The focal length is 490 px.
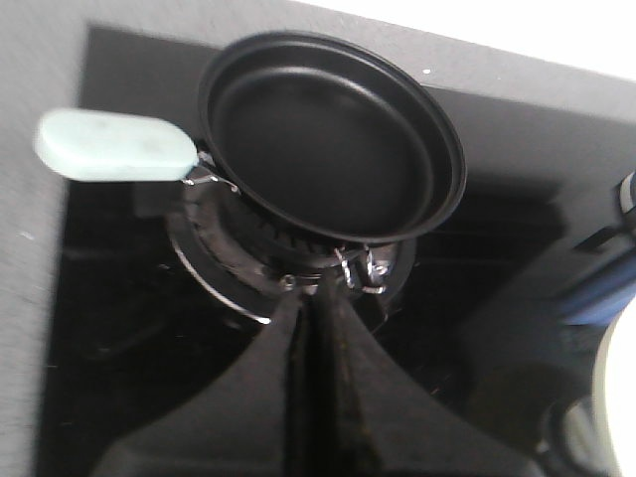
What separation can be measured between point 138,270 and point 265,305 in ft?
0.261

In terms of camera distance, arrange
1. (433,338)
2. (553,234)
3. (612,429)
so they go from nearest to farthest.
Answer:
(612,429)
(433,338)
(553,234)

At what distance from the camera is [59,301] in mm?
272

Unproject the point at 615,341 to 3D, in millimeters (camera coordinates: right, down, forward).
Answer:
(169, 71, 280)

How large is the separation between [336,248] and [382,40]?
0.352 metres

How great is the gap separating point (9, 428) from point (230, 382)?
0.218 meters

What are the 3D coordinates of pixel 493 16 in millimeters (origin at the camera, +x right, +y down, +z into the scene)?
(206, -236, 579)

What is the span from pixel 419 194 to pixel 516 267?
138mm

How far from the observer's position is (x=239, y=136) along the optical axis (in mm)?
295

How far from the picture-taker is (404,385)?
0.078 m

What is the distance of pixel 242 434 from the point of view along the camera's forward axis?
61mm

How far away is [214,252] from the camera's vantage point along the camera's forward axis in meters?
0.305

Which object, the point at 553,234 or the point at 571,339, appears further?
the point at 553,234

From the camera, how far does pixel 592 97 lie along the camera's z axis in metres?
0.630

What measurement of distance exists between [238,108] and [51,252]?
0.140 m

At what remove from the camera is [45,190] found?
309 millimetres

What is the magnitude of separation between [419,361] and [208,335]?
13.8cm

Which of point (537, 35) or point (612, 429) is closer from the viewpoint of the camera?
point (612, 429)

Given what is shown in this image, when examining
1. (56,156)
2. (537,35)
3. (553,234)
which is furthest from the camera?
(537,35)

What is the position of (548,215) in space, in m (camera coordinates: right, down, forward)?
(0.208, -0.001, 0.445)

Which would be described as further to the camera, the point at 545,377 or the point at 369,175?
the point at 545,377

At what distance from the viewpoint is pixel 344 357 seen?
8.7 centimetres

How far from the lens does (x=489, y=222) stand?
1.368 feet
